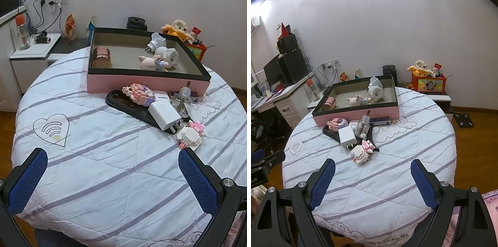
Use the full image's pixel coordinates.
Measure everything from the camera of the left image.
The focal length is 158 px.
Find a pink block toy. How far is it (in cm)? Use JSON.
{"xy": [139, 93], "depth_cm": 28.1}
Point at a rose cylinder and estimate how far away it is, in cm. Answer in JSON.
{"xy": [101, 57], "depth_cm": 34.2}
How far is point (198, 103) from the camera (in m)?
0.333
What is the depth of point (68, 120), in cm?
27.0
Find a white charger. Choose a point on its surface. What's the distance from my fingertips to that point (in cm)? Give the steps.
Where the fingertips would meet: at (111, 144), depth ≈ 13.1 cm
White charger: at (164, 114), depth ≈ 26.2 cm
Forward = object depth - fingertip depth = 26.2 - 13.1 = 13.1 cm
Right of the fingertips ≈ 9.0 cm
Down from the fingertips ≈ -1.6 cm
Total distance = √(forward² + right² + down²) = √(13.1² + 9.0² + (-1.6)²) = 16.0 cm
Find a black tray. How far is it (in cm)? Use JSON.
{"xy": [126, 104], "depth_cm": 29.6}
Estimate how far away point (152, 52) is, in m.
0.465
